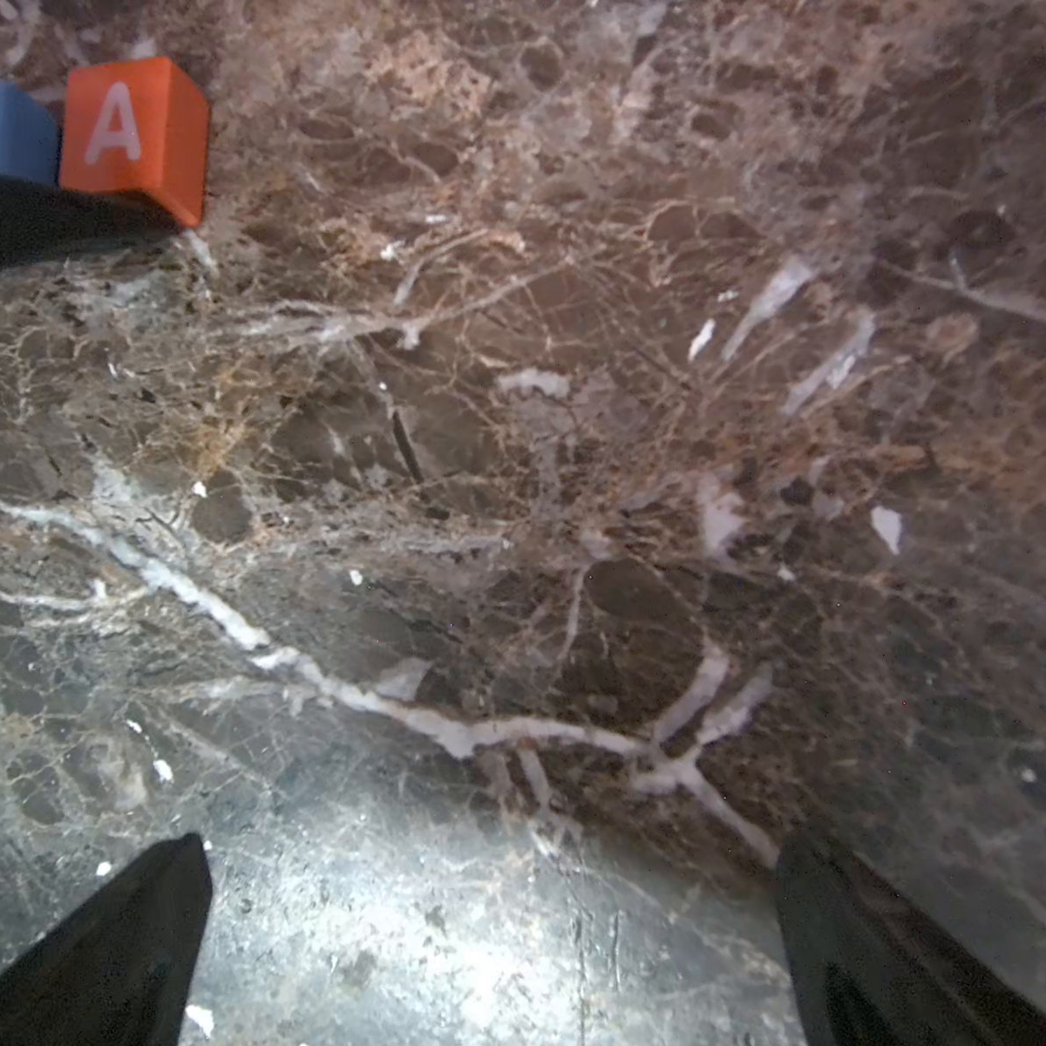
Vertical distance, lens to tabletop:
13 centimeters
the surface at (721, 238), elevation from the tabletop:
0 centimeters
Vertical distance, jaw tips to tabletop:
3 centimeters
